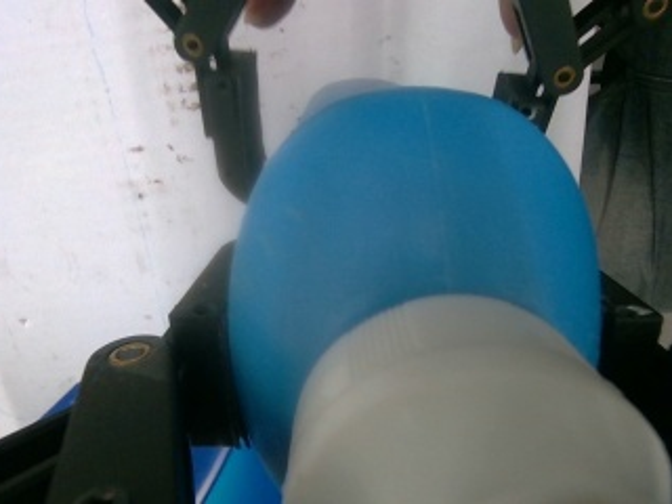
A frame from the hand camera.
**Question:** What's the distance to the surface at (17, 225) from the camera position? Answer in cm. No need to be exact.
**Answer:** 33 cm.

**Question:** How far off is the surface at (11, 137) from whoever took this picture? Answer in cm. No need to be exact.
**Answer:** 31 cm.

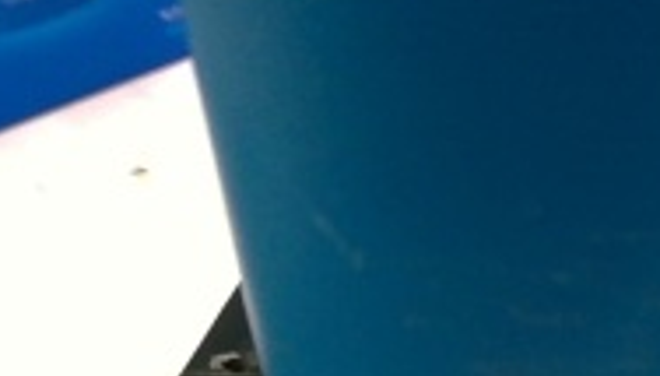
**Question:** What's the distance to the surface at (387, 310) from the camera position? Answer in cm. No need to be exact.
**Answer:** 5 cm.

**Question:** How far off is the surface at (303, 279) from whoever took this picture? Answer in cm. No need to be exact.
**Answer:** 5 cm.

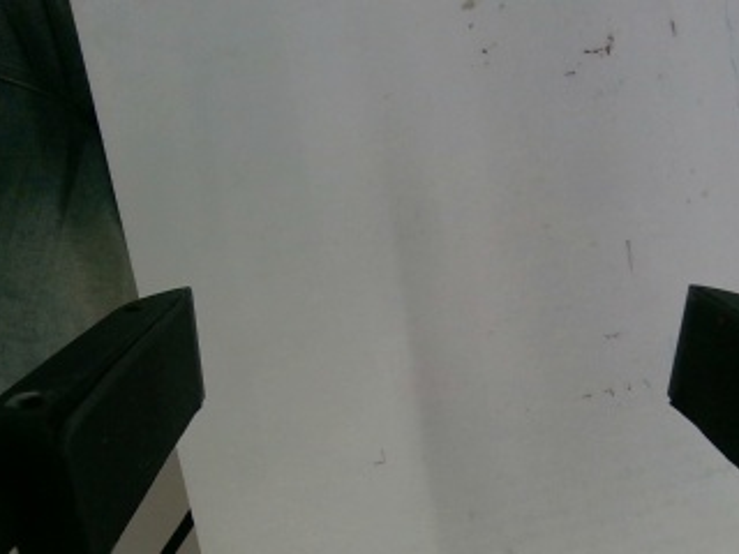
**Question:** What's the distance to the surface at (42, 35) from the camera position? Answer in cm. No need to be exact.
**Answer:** 39 cm.

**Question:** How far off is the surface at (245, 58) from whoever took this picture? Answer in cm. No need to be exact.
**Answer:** 24 cm.

